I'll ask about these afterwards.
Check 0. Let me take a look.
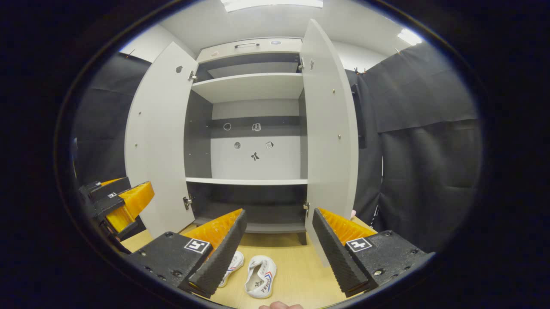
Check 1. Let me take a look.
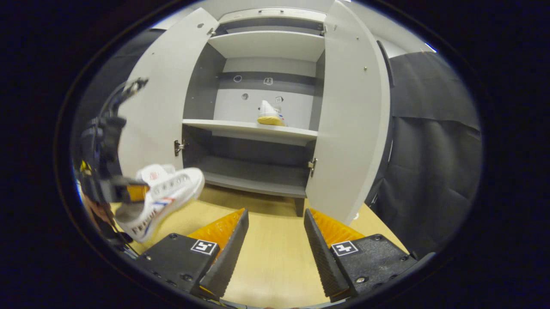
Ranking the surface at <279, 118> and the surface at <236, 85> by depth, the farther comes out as the surface at <236, 85>.
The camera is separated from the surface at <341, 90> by 220 millimetres.
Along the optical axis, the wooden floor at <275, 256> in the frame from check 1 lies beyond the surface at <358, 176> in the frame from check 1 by 120 millimetres.
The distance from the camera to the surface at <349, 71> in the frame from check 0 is 681 millimetres.
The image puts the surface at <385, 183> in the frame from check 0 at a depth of 678 millimetres.
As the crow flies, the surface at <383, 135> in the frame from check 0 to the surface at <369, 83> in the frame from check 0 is 469 millimetres.
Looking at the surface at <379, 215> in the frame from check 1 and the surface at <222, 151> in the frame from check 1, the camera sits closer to the surface at <222, 151> in the frame from check 1.
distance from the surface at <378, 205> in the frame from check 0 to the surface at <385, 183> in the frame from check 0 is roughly 188 millimetres
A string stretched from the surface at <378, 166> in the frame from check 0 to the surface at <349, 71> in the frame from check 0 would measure 775 millimetres.
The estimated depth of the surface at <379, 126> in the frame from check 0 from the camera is 703 millimetres.
